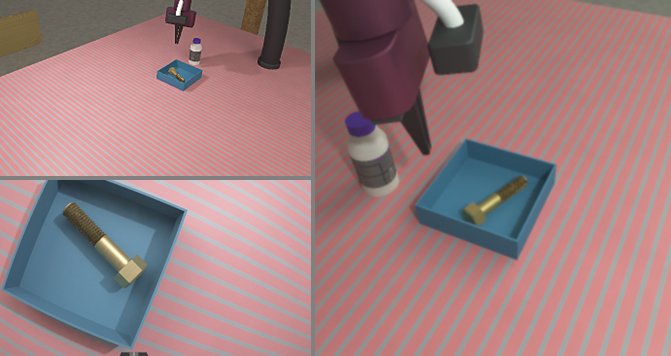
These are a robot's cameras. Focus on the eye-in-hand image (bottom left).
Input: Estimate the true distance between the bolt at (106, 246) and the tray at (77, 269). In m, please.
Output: 0.039
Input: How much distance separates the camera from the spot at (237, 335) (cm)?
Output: 22.2
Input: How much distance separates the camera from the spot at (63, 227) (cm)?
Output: 19.8
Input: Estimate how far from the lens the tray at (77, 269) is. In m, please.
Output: 0.200
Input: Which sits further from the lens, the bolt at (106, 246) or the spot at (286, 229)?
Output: spot at (286, 229)
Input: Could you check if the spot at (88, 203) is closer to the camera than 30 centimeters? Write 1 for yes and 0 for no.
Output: 1
